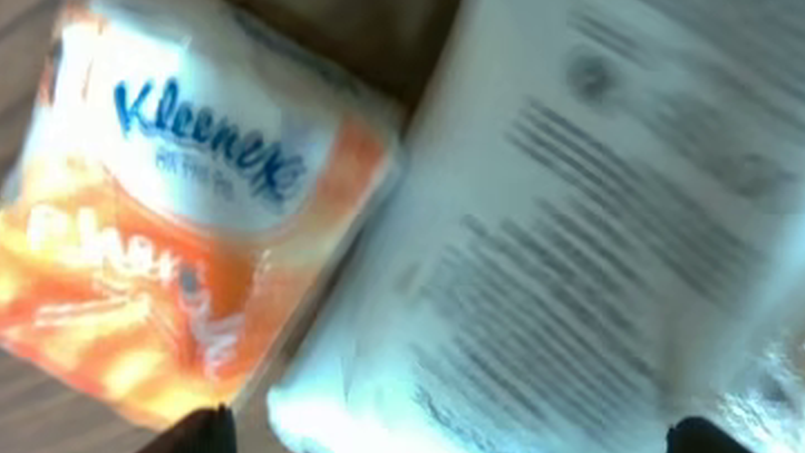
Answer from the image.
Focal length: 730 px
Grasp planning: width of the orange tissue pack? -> Edge to edge, the orange tissue pack spans 5.2 cm.
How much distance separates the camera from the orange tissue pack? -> The scene depth at the orange tissue pack is 11.2 cm.
